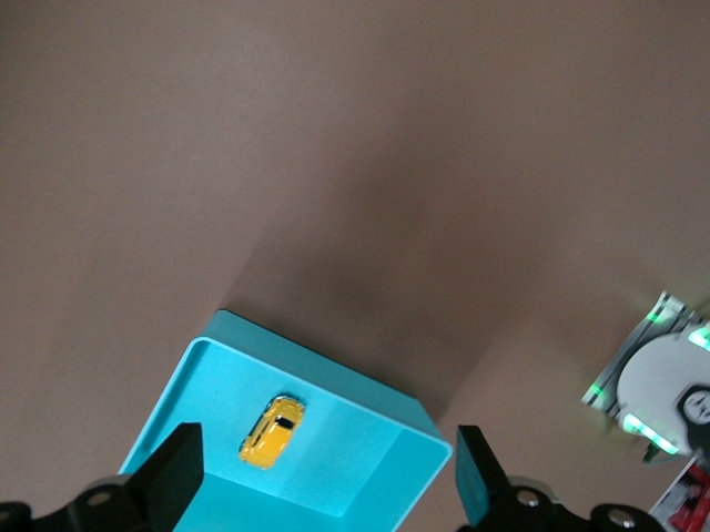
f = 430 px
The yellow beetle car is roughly 0.04 meters across.
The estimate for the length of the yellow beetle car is 0.10 meters.
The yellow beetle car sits 0.53 meters from the camera.
